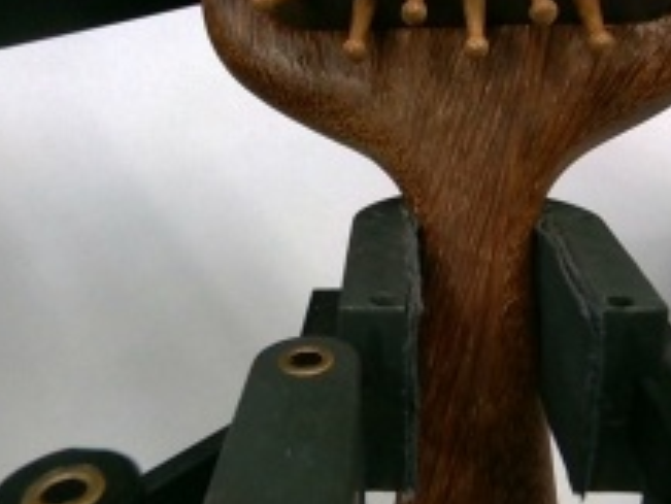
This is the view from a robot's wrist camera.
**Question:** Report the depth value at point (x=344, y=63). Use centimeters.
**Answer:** Depth: 8.3 centimeters.

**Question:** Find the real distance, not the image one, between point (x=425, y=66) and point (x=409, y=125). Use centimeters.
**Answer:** About 0.8 centimeters.

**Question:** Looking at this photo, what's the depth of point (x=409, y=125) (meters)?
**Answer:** I'd say 0.081 meters.

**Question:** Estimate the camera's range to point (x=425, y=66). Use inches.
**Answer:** Approximately 3.2 inches.

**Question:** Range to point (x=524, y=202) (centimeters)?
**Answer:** The depth is 8.1 centimeters.

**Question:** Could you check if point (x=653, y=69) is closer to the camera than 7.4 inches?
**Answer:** Yep.

